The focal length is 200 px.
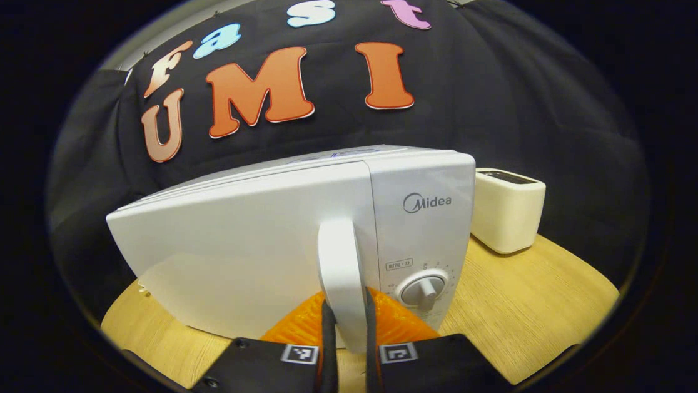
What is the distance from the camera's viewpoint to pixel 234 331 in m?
0.157

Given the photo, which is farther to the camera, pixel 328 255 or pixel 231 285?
pixel 231 285

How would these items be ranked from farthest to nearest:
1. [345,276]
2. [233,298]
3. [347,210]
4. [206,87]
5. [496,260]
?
[206,87]
[496,260]
[233,298]
[347,210]
[345,276]

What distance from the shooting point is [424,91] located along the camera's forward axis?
0.538 metres

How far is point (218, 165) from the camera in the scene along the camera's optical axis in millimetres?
573

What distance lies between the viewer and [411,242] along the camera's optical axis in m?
0.124

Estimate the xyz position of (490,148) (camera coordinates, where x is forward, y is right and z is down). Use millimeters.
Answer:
(600, 539, -214)

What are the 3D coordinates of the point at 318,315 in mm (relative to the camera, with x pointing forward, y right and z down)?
(93, -17, 76)

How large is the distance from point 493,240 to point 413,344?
0.355 metres

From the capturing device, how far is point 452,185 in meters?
0.115

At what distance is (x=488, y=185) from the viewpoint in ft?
1.021

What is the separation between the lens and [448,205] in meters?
0.118

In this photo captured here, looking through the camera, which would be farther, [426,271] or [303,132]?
[303,132]

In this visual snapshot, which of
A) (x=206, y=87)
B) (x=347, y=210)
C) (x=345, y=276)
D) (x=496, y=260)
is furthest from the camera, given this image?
(x=206, y=87)

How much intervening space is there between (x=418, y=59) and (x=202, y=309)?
0.868 metres

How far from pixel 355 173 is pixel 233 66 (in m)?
0.719

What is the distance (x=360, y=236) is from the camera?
4.70 inches

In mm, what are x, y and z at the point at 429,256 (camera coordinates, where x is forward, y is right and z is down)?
(129, 58, 48)

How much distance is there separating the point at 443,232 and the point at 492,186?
0.886 ft

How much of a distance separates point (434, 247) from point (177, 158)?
85.5 centimetres

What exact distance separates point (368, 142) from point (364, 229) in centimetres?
51.4

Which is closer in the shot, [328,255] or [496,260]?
[328,255]

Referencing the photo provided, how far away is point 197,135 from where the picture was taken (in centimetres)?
52.4
